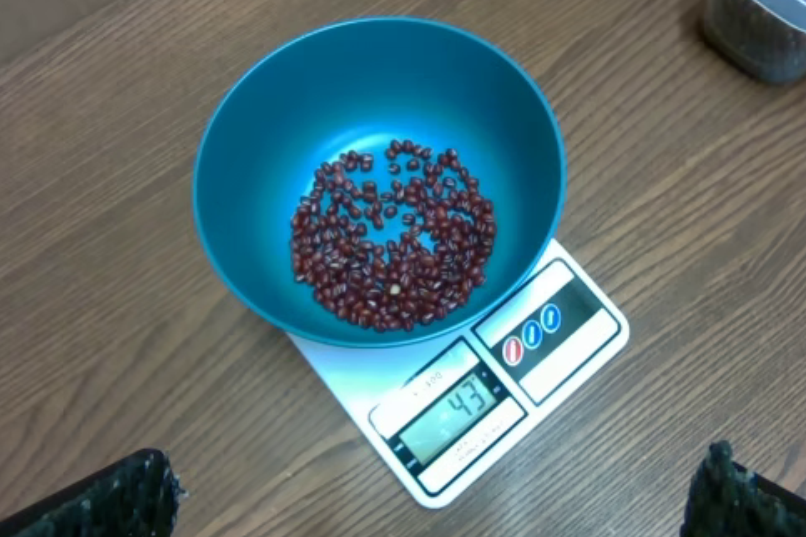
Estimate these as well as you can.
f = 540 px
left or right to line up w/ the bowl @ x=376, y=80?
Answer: left
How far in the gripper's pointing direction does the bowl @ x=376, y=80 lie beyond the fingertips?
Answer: 9.7 inches
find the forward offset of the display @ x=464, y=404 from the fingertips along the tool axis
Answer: 6.5 inches
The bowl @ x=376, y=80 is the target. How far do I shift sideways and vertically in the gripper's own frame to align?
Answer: left: 1.4 inches / up: 1.8 inches
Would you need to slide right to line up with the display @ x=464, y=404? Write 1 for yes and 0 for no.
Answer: 1
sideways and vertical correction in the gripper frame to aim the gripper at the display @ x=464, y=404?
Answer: right: 0.5 inches / down: 4.4 inches
